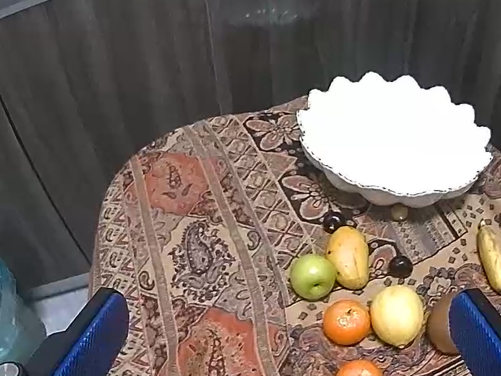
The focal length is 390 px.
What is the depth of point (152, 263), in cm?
44.5
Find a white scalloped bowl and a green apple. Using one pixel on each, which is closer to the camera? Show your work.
White scalloped bowl: at (394, 142), depth ≈ 59.5 cm
Green apple: at (312, 274), depth ≈ 39.6 cm
Depths: 39.6 < 59.5
Closer: green apple
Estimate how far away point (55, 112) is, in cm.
60.2
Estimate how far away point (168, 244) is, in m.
0.47
